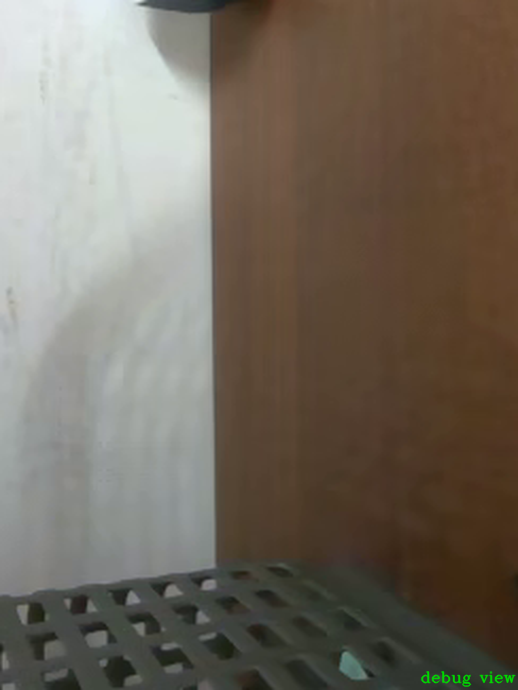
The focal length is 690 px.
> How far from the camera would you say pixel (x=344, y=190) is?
17.0 inches, roughly.
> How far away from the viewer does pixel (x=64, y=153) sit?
Somewhere near 22.3 inches.
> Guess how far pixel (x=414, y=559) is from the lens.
That's 15.9 inches.
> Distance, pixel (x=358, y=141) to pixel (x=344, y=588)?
Somewhere around 10.6 inches.
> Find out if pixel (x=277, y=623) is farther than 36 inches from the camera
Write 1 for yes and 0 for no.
0
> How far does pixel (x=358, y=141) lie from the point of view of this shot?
16.4 inches or so.
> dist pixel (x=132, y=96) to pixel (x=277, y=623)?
Somewhere around 16.8 inches.
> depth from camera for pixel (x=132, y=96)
Depth: 23.0 inches.
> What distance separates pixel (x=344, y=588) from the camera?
I'd estimate 17.1 inches.
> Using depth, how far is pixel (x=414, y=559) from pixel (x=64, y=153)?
Roughly 16.0 inches in a straight line.
